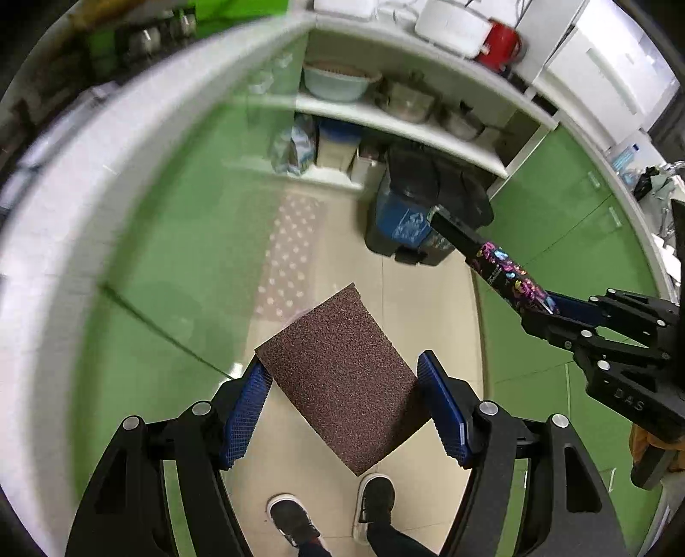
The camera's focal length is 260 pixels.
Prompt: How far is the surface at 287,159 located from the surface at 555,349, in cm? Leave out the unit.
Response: 120.7

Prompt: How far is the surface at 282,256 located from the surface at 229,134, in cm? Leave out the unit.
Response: 71.6

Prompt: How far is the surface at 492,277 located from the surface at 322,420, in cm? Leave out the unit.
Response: 13.9

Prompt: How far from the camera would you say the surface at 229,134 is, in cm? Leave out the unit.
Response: 26.2

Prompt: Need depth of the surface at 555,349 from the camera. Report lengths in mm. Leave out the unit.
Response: 625

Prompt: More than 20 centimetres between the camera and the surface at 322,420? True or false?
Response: False.

